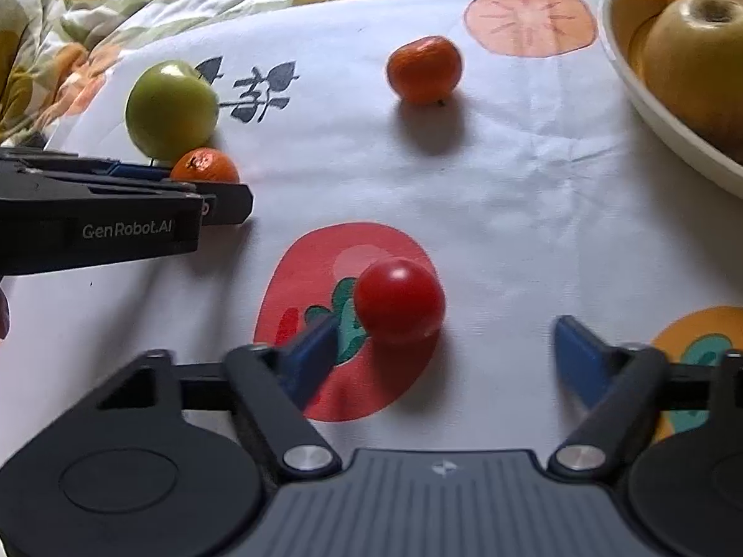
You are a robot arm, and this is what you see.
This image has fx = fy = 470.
the large orange at [424, 70] - width = 3.7 centimetres
the red tomato at [399, 304] est. width = 3.1 centimetres
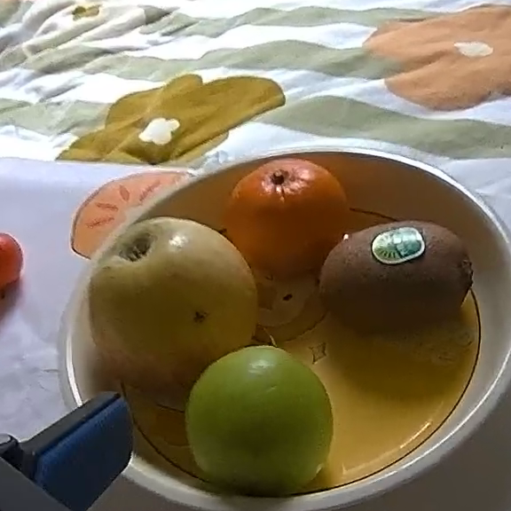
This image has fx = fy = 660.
the kiwi - width = 4.5 centimetres
